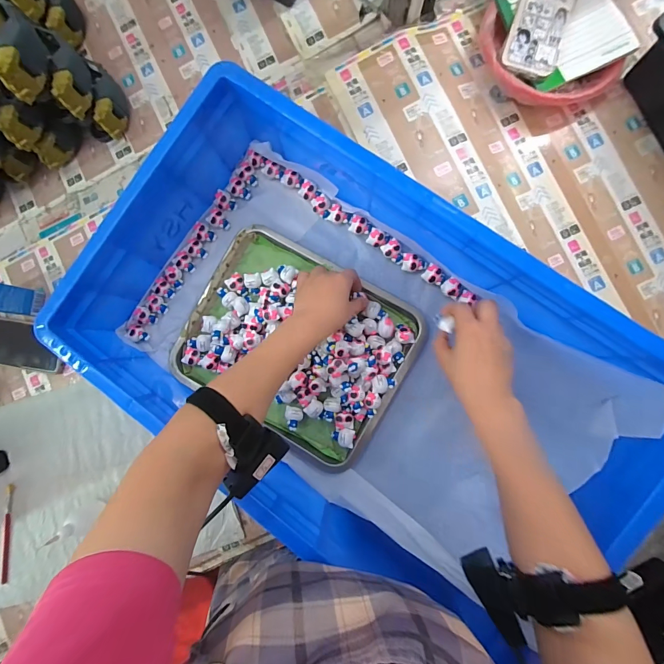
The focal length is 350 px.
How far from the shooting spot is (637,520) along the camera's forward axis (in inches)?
14.16

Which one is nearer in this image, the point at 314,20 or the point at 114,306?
the point at 114,306

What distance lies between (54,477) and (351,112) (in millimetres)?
739

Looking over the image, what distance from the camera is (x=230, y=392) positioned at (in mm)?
312

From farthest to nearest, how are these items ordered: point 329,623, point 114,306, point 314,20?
point 314,20 > point 114,306 > point 329,623

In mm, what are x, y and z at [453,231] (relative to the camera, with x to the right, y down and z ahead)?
(129, -109, 389)

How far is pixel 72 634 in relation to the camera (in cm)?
16.2

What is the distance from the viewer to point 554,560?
0.300 metres

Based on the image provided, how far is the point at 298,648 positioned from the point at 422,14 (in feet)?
2.508

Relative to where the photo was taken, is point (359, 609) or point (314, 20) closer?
point (359, 609)

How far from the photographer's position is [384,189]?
404mm

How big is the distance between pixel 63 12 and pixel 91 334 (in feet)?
1.659

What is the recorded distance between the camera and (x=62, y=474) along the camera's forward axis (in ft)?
1.760

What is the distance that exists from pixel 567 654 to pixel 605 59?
68.1cm

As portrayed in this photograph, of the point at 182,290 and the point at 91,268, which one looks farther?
the point at 182,290

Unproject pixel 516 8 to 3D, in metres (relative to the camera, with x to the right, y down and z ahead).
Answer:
(0.257, -0.457, 0.511)

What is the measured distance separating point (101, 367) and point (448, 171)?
1.754 feet

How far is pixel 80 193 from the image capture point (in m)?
0.553

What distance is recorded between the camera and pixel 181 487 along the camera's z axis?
0.264 meters

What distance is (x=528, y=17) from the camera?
504 mm

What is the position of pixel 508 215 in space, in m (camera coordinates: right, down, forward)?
(0.250, -0.168, 0.522)

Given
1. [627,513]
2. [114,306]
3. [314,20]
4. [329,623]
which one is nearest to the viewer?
[329,623]

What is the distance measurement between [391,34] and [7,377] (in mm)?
812
